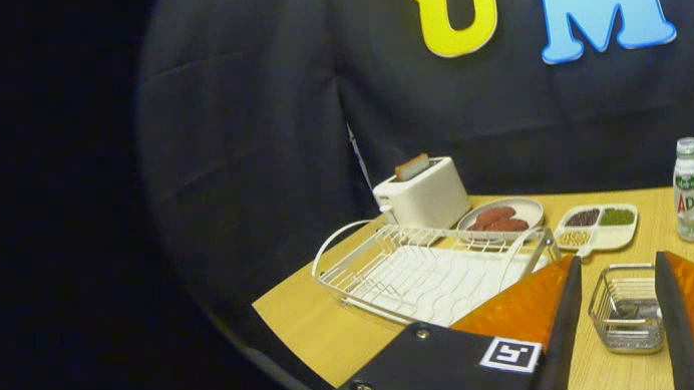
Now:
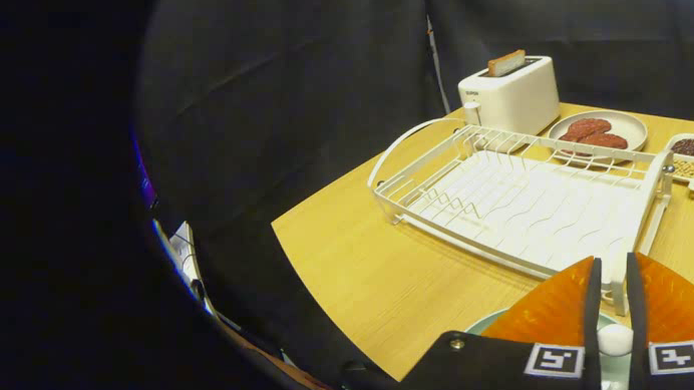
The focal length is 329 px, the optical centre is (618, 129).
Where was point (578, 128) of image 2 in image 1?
[484, 218]
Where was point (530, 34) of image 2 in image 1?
[436, 135]
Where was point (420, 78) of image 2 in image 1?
[350, 183]
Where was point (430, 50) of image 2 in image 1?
[355, 156]
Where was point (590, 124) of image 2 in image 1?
[495, 212]
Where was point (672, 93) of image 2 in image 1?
[570, 169]
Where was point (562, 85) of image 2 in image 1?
[468, 180]
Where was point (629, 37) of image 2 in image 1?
[519, 124]
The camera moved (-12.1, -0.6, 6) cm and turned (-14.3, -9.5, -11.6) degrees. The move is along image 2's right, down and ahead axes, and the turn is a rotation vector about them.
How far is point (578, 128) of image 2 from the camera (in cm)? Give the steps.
Same point in image 1: (484, 218)
Lens distortion: too large to triangulate
Estimated depth ~ 67.4 cm
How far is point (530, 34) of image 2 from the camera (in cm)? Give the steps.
Same point in image 1: (436, 135)
Lens distortion: too large to triangulate
Estimated depth ~ 87.1 cm
